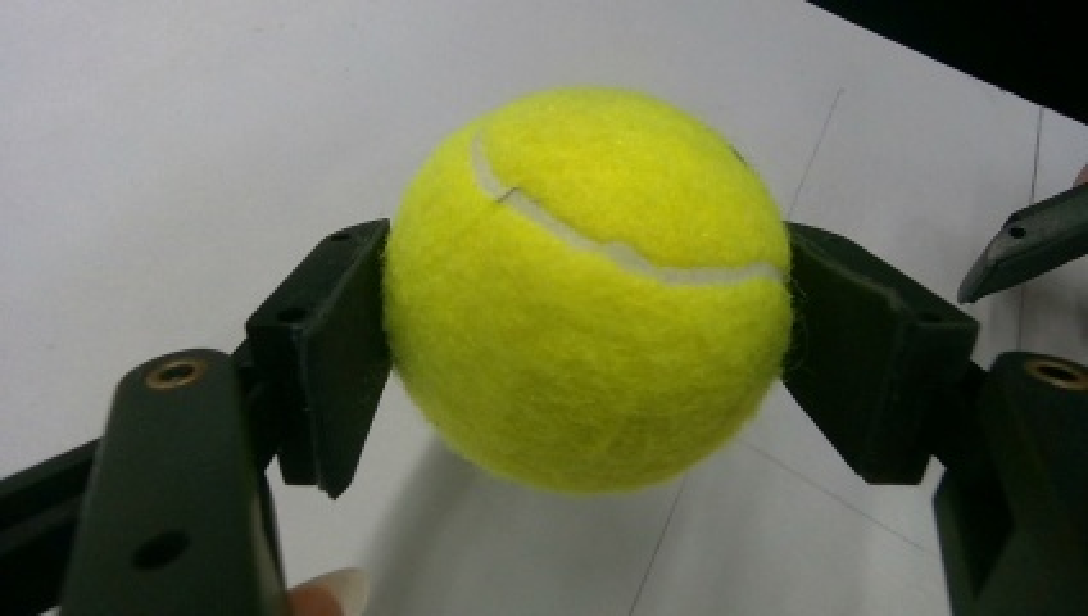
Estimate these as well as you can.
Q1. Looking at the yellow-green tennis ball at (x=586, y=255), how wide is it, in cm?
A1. Somewhere near 6.4 centimetres.

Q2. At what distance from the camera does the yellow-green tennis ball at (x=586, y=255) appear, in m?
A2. 0.075 metres.

